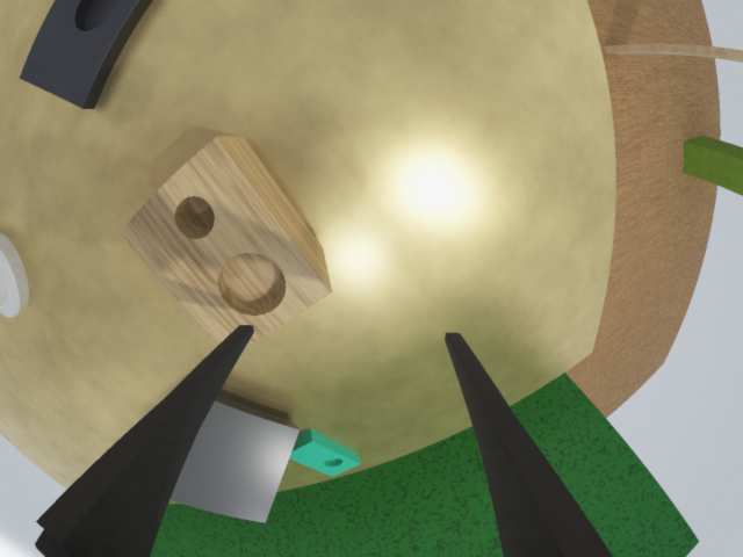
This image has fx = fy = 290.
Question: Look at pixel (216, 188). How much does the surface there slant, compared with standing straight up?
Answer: 90°.

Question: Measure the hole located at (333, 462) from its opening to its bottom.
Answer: 9 millimetres.

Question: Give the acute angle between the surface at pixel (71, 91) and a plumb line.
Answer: 90°.

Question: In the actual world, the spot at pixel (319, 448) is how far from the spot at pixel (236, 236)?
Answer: 273 millimetres.

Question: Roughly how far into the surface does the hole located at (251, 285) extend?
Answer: 13 millimetres.

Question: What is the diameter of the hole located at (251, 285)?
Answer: 36 millimetres.

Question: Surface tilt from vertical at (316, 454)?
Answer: 90°.

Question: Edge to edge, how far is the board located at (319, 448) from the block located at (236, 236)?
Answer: 181 millimetres.

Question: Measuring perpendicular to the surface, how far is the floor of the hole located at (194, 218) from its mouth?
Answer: 18 millimetres.

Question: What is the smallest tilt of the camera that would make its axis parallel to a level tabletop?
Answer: 60°.

